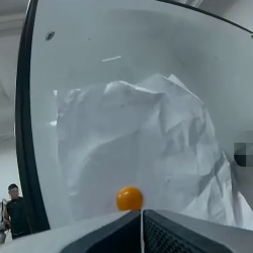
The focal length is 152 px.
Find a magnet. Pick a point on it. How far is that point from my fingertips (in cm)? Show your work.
Where the fingertips would meet: at (151, 206), depth ≈ 11.0 cm
Magnet: at (131, 199), depth ≈ 16.0 cm
Ahead = object depth - fingertip depth = 16.0 - 11.0 = 5.0 cm
Right of the fingertips ≈ -1.9 cm
Down from the fingertips ≈ 1.7 cm
Straight-line distance = sqrt(ahead^2 + right^2 + down^2) = sqrt(5.0^2 + (-1.9)^2 + 1.7^2) = 5.6 cm
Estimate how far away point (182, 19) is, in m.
0.385
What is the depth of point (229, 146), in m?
0.248
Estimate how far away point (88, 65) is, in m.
0.222
